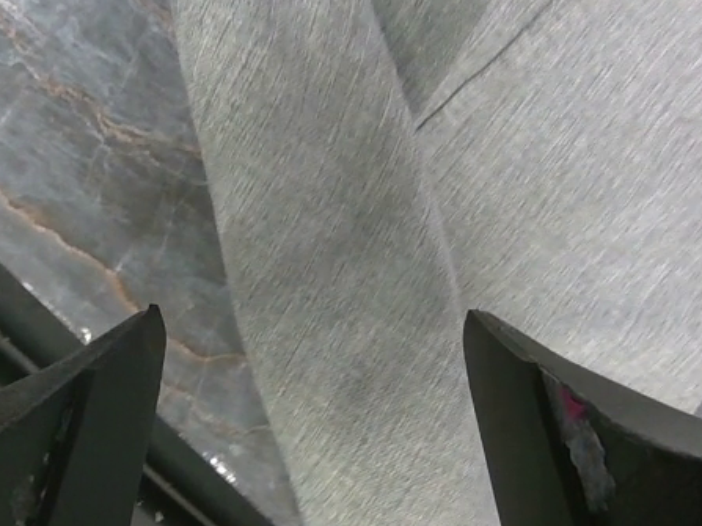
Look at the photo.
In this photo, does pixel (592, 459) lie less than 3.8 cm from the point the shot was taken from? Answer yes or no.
no
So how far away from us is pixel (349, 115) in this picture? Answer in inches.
6.1 in
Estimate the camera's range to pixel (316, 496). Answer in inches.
7.0 in
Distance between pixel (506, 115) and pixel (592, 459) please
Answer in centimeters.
12.7 cm
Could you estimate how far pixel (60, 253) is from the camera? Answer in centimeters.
16.1 cm
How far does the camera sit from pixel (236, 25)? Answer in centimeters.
14.3 cm
